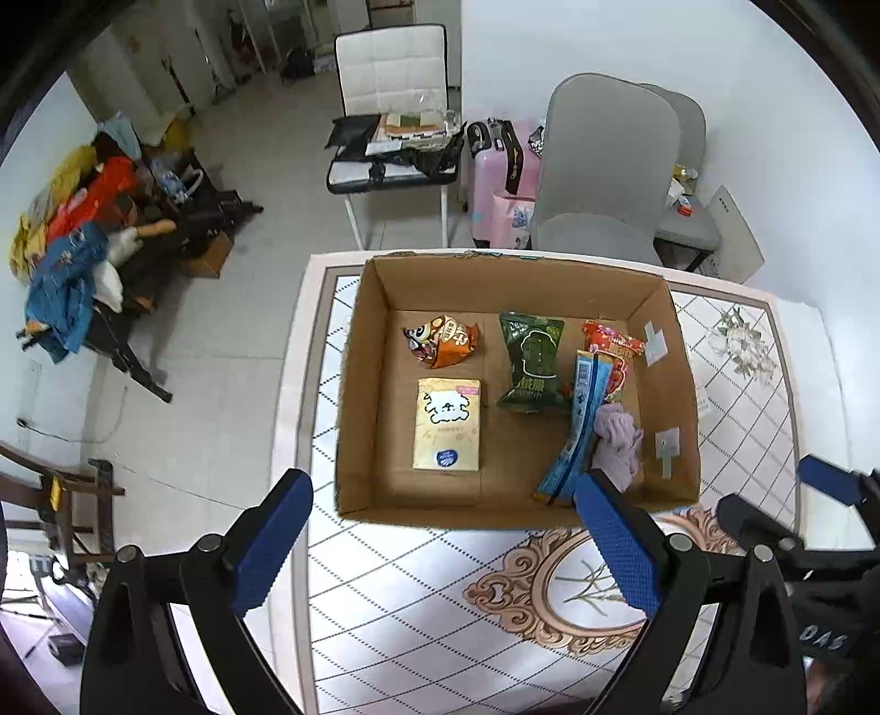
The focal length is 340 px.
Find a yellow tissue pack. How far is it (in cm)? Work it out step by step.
Location: (447, 427)
Endpoints: (445, 471), (447, 378)
Apparent size = sqrt((447 - 445)^2 + (471 - 378)^2) = 93 px
Real size: about 9.3 cm
Depth = focal length * real size / apparent size = 340 * 9.3 / 93 = 34.0 cm
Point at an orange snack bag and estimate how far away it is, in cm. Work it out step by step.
Location: (446, 341)
Endpoints: (436, 317), (452, 365)
Apparent size = sqrt((452 - 436)^2 + (365 - 317)^2) = 51 px
Real size: about 5.5 cm
Depth = focal length * real size / apparent size = 340 * 5.5 / 51 = 36.7 cm
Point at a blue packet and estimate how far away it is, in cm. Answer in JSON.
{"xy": [575, 429], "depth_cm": 33.1}
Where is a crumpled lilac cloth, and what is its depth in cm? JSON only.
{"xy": [619, 440], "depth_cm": 29.9}
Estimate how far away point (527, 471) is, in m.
0.35
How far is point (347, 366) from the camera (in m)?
0.29
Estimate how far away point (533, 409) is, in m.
0.35
